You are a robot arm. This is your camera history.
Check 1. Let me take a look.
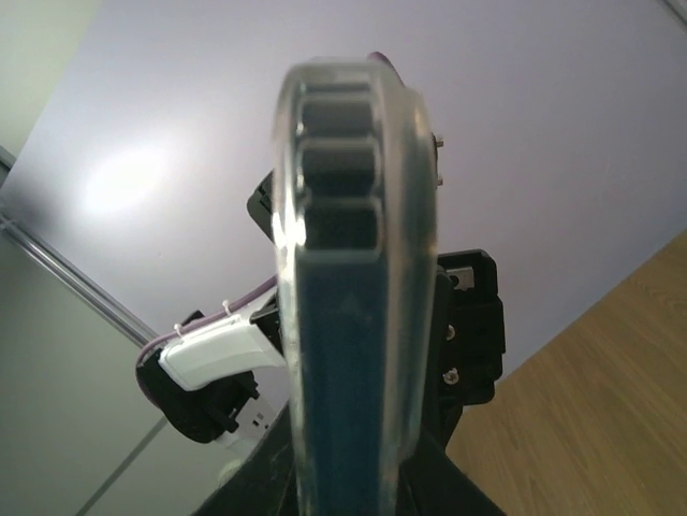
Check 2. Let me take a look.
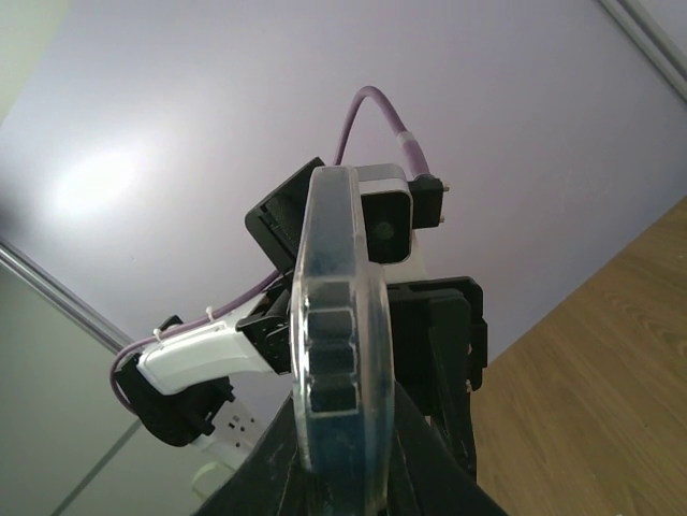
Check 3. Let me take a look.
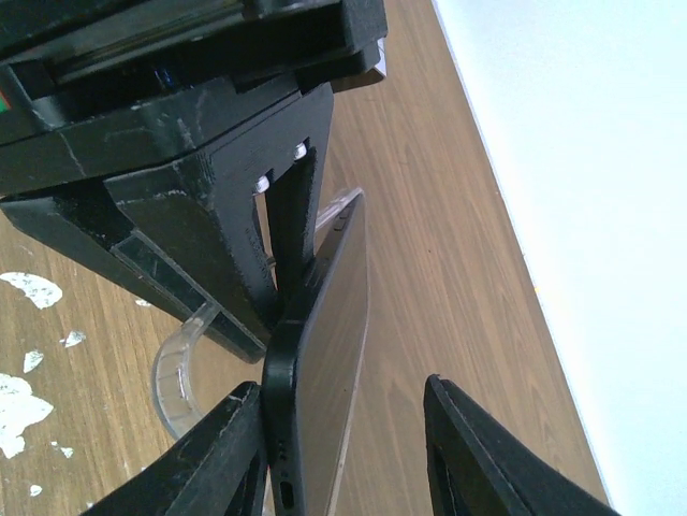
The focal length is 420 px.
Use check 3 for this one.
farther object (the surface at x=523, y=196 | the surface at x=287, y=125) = the surface at x=523, y=196
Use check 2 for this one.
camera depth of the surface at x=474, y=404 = 70.1 cm
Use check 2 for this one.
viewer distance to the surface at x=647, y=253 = 62.7 cm
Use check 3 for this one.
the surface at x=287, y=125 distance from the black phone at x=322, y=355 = 5.7 cm
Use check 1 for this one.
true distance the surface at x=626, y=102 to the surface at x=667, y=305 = 31.6 cm
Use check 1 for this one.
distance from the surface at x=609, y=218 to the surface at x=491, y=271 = 62.3 cm
